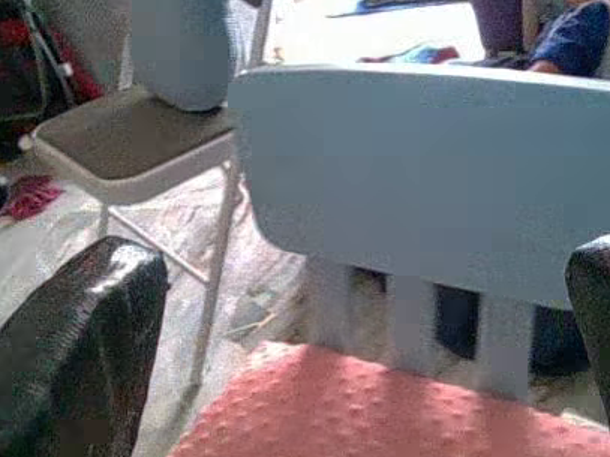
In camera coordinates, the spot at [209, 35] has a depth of 96 centimeters.
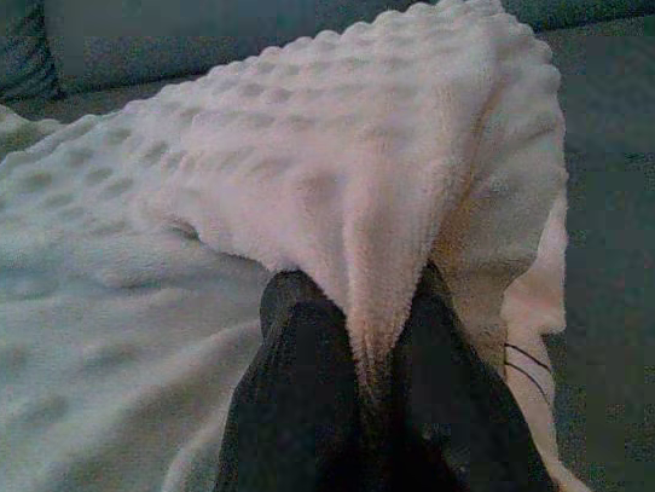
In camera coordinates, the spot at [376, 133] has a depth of 11 centimeters.
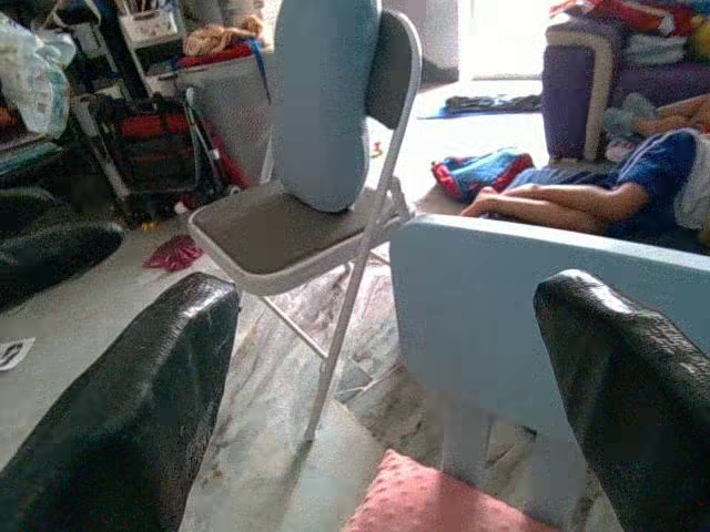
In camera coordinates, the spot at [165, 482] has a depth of 7 centimeters.
